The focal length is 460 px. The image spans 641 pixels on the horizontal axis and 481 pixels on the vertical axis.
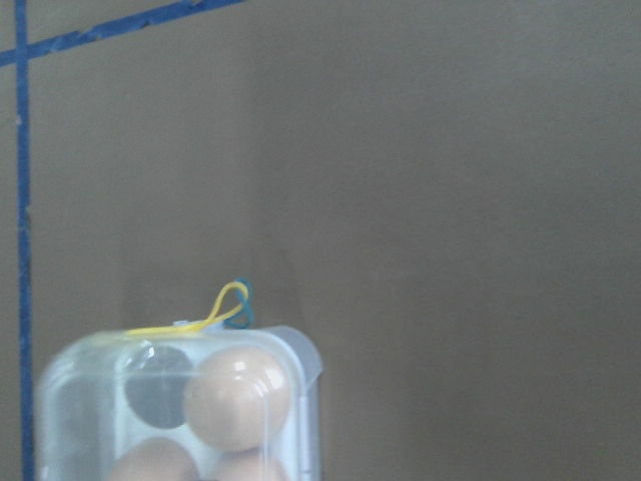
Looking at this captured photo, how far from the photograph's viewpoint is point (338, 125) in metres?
0.24

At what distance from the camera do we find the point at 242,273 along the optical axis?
254mm

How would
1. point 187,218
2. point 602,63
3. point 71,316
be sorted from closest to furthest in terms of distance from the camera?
point 602,63, point 187,218, point 71,316

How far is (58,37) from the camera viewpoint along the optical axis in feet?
0.99

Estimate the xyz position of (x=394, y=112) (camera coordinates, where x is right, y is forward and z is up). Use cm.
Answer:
(3.7, 23.5, 6.4)

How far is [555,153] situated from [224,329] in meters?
0.19

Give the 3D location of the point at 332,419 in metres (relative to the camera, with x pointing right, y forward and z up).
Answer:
(0.005, 0.237, -0.092)

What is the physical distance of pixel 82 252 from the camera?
286 mm

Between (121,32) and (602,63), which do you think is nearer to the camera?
(602,63)

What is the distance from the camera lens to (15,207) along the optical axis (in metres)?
0.30

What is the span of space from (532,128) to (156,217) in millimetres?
207

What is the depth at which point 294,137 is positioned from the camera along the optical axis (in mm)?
250

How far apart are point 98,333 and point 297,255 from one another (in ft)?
0.45

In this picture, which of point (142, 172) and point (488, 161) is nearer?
point (488, 161)

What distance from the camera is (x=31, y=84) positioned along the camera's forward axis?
30.5 centimetres

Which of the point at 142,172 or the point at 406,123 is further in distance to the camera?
the point at 142,172

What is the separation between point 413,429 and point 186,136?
200 millimetres

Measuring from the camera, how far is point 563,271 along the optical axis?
0.21m

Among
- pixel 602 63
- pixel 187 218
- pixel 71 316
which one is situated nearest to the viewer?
pixel 602 63

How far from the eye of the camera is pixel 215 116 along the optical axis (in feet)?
0.87

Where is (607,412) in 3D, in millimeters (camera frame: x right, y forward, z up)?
(125, 203, -76)

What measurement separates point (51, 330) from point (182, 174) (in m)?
0.13

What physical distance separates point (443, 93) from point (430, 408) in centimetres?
15.4
